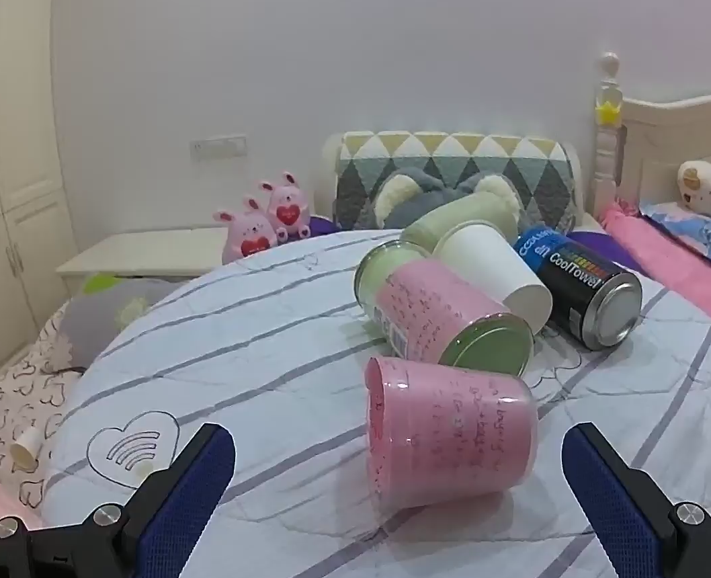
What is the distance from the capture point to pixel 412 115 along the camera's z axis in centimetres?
118.3

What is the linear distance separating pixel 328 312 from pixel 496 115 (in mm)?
1047

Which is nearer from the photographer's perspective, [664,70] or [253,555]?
[253,555]

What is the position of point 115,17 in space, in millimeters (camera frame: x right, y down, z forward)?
(-998, -1098, 1194)

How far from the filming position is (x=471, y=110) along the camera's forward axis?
3.724ft

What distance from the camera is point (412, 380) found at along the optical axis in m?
0.16

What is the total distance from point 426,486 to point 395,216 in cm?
89.7

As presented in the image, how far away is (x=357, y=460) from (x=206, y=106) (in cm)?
142.9

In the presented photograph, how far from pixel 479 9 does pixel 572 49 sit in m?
0.30

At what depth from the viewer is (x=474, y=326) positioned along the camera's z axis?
20.2 centimetres

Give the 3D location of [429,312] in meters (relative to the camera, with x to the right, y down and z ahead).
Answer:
(0.040, 0.013, 0.226)

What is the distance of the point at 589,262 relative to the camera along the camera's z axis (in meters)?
0.27

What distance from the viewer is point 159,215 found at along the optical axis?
1.54 meters

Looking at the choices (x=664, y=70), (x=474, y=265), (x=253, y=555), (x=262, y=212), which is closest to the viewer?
(x=253, y=555)

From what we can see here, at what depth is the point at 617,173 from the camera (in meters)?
1.08

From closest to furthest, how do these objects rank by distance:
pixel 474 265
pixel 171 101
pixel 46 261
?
pixel 474 265
pixel 171 101
pixel 46 261

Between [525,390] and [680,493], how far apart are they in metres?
0.11

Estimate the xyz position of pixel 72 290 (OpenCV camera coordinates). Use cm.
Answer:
(-108.9, -1.1, 131.8)

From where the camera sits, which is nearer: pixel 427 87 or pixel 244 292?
pixel 244 292

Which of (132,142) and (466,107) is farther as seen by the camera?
(132,142)

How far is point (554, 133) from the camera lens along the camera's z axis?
110.0 cm

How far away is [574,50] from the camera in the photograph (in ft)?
3.17

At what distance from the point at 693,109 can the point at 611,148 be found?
1.144 ft
